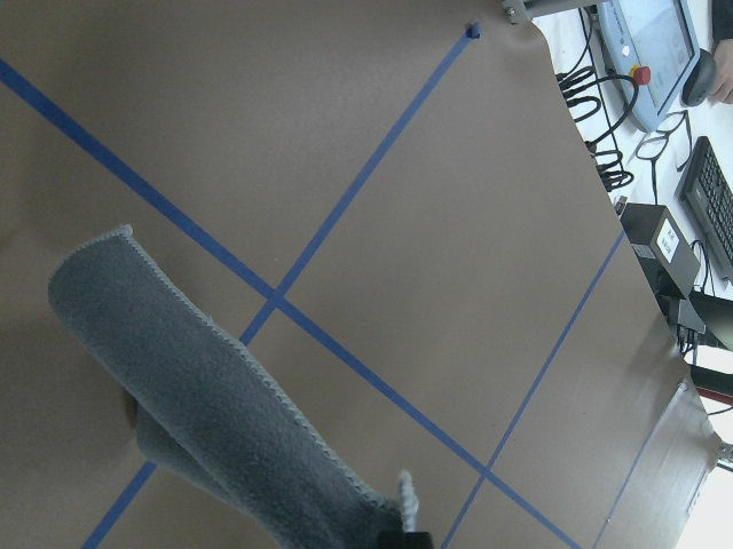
- Give me the depth of the spot at pixel x=708, y=23.
- About 1031 millimeters from the camera.
- How far back from the lens is the spot at pixel x=367, y=254?
- That's 489 millimeters.
- How far is the spot at pixel x=501, y=431 from where the picture was taken?
- Close to 672 millimeters.
- Estimate the true distance between the spot at pixel x=480, y=227 and the spot at pixel x=501, y=431.
- Around 270 millimeters.
- Which of the two, the spot at pixel x=480, y=227 or the spot at pixel x=110, y=62, is further from the camera?
- The spot at pixel x=480, y=227 lies farther out.
- Which has more distance from the camera: the spot at pixel x=214, y=260 or the spot at pixel x=435, y=90?
- The spot at pixel x=435, y=90 is further away.
- Tell me how far it is between the spot at pixel x=435, y=90 and the spot at pixel x=110, y=62.
- Estimated: 286 millimeters.
